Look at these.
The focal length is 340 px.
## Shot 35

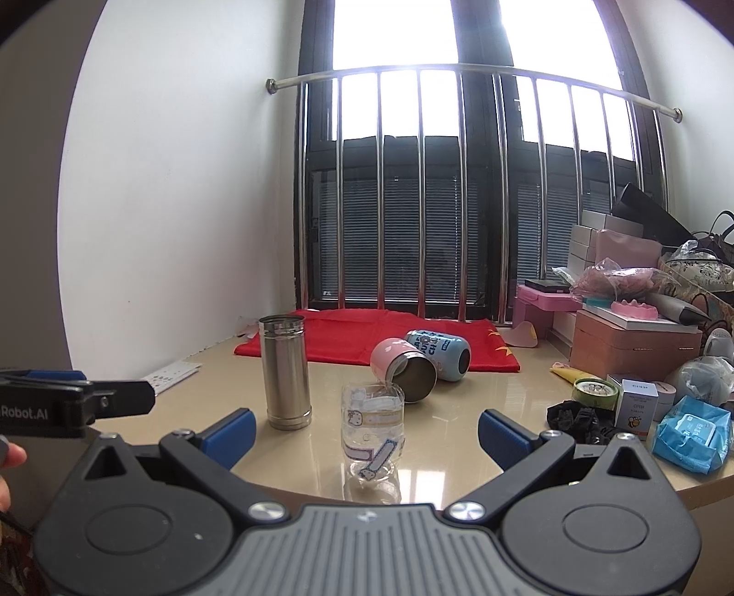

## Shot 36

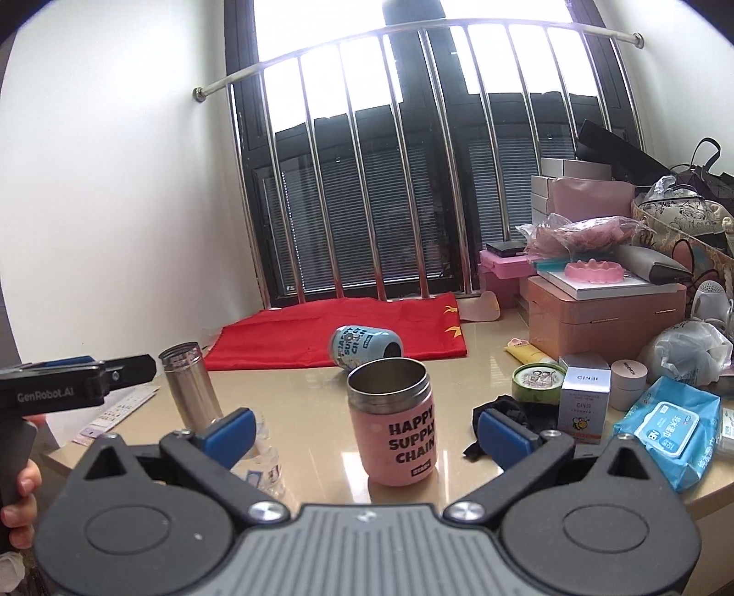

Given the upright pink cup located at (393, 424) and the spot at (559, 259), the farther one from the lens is the spot at (559, 259).
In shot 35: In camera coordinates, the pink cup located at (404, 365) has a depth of 20 inches.
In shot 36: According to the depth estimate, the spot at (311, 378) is 25 inches from the camera.
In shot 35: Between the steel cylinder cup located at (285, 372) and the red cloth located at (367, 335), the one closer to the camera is the steel cylinder cup.
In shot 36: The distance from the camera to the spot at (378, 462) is 12 inches.
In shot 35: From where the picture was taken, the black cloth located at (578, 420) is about 15 inches away.
